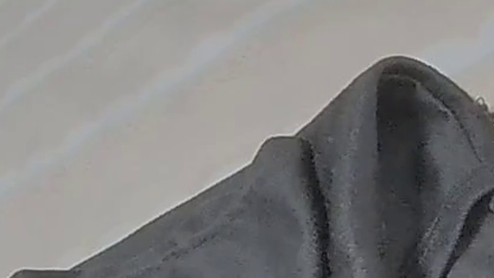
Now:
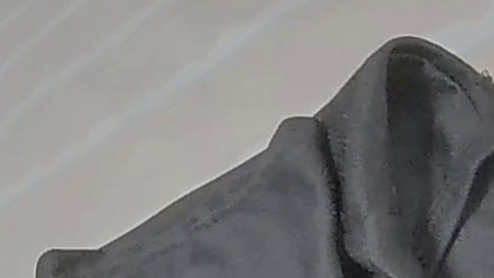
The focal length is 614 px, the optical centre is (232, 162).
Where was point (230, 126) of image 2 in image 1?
[209, 140]
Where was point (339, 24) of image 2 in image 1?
[323, 34]
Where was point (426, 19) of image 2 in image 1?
[418, 35]
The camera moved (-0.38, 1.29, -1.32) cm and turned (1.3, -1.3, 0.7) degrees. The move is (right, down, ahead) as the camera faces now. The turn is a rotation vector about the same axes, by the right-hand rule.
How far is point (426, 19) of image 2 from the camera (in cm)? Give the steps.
Same point in image 1: (418, 35)
Lens distortion: too large to triangulate
Depth ≈ 21.7 cm
